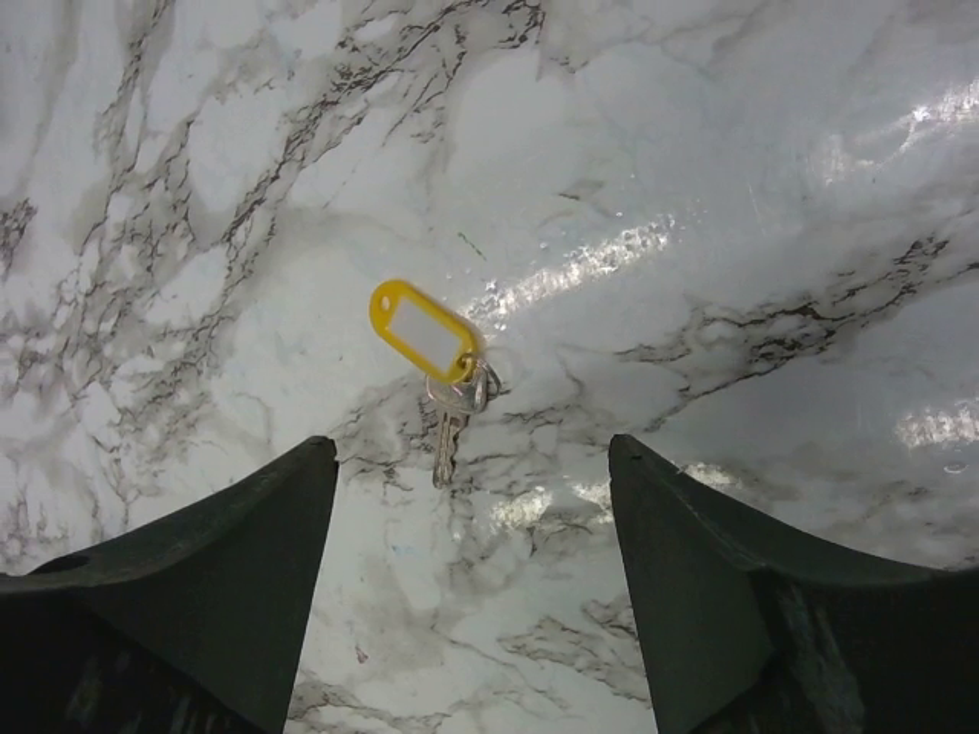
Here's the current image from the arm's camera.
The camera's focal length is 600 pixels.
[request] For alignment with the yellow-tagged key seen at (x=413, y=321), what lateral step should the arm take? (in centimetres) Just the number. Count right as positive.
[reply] -2.1
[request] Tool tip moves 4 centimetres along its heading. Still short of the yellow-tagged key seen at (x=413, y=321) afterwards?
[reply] Yes.
